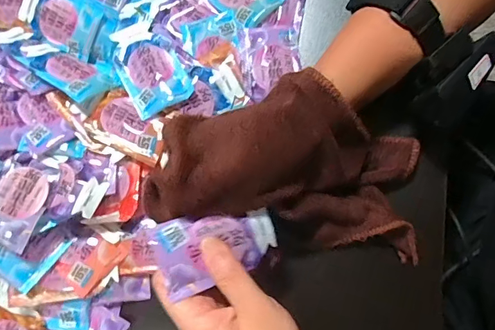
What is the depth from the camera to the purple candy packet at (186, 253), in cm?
26.9
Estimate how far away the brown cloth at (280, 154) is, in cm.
29.5
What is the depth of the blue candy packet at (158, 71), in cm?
33.7
